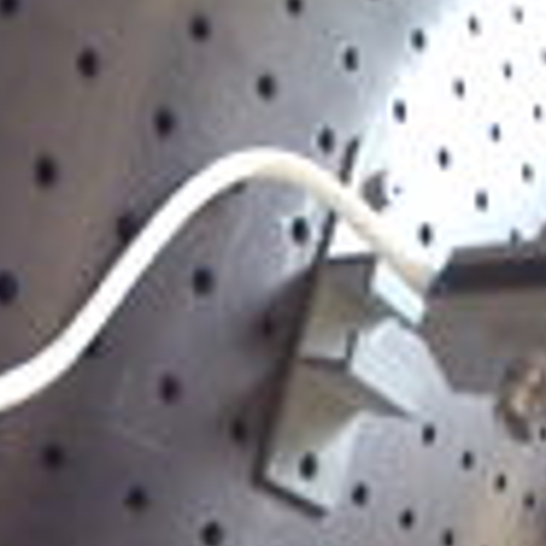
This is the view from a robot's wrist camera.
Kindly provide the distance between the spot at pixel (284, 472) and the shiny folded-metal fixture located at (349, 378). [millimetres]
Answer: 31 millimeters
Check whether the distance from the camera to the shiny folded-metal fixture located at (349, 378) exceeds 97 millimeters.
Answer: yes
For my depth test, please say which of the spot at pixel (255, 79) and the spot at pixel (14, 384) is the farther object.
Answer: the spot at pixel (255, 79)
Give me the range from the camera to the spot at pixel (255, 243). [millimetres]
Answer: 177 millimeters
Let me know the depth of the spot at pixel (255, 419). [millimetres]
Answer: 177 millimeters
